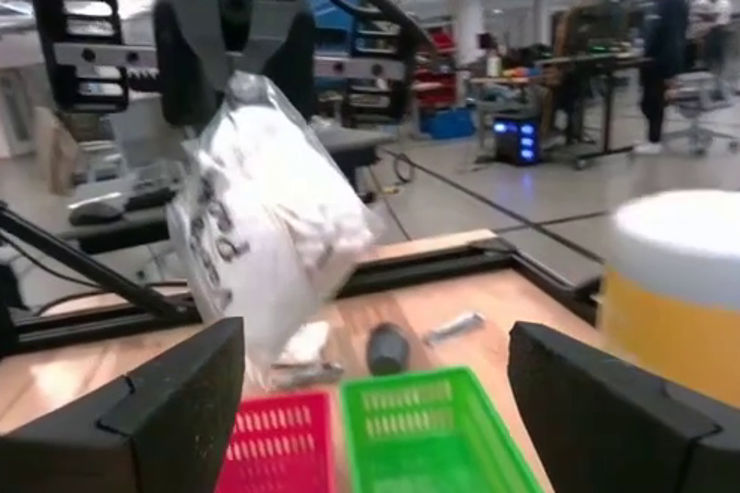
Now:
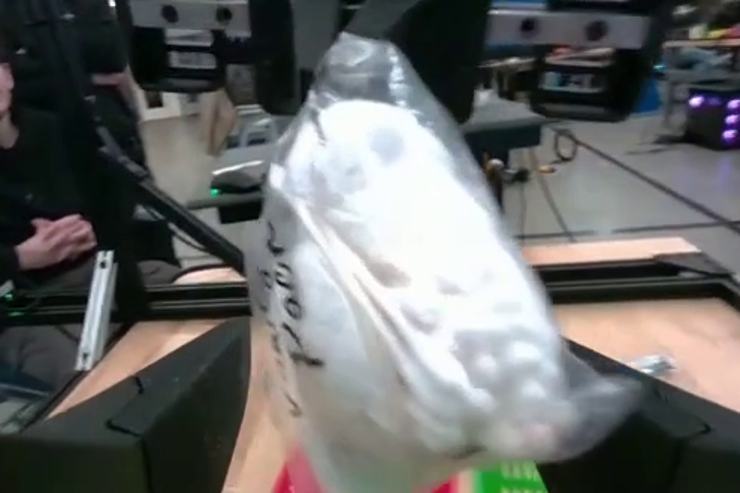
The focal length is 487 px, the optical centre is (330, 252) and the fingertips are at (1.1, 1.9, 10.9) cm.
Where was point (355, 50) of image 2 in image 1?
[245, 80]
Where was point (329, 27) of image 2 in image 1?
[224, 66]
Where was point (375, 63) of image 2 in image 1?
[259, 88]
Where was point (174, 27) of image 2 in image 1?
[92, 65]
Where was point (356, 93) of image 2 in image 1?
[252, 103]
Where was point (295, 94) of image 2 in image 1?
[199, 109]
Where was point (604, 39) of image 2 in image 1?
[382, 75]
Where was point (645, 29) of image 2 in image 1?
[402, 69]
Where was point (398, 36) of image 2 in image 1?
[267, 73]
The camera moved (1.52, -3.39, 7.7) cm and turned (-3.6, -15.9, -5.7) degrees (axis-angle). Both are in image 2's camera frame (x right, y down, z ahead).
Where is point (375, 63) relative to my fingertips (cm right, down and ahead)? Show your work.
Same point in image 1: (259, 88)
Lens distortion: too large to triangulate
Depth by eye ≈ 9.6 cm
Right of the camera = (x − centre x) × depth / focal length = (375 − 330) × 9.6 / 487 = 0.9 cm
Down from the camera = (y − centre y) × depth / focal length = (63 − 252) × 9.6 / 487 = -3.7 cm
From the fingertips = (right, down, depth) − fingertips = (0.9, -3.7, 9.6) − (1.1, 1.9, 10.9) = (-0.2, -5.6, -1.3) cm
Between the fingers? no
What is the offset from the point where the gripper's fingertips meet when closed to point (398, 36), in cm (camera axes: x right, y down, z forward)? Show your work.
Same point in image 1: (267, 73)
Lens distortion: small, but the shift is too small to rely on once the turn is undone
Depth by eye ≈ 12.1 cm
Right of the camera = (x − centre x) × depth / focal length = (398 − 330) × 12.1 / 487 = 1.7 cm
Down from the camera = (y − centre y) × depth / focal length = (36 − 252) × 12.1 / 487 = -5.4 cm
From the fingertips = (right, down, depth) − fingertips = (1.7, -5.4, 12.1) − (1.1, 1.9, 10.9) = (0.6, -7.3, 1.2) cm
Between the fingers? no
